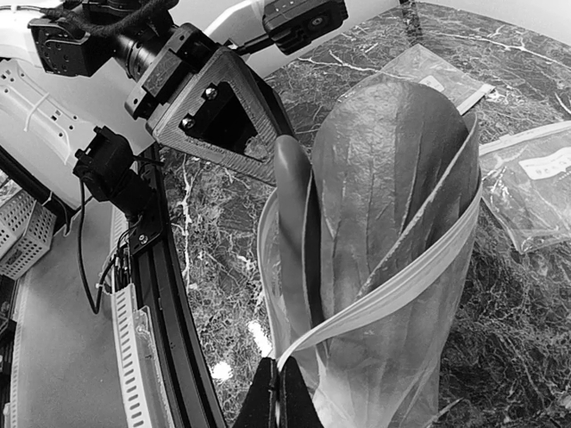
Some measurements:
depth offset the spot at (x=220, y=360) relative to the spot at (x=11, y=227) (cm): -23
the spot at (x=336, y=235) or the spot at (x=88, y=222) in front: spot at (x=336, y=235)
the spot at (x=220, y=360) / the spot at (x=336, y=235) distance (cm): 22
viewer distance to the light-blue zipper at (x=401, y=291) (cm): 10
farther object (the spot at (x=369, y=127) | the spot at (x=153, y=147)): spot at (x=153, y=147)
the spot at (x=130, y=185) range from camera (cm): 43
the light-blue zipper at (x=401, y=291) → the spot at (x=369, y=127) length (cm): 6
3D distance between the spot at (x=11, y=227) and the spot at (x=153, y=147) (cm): 38
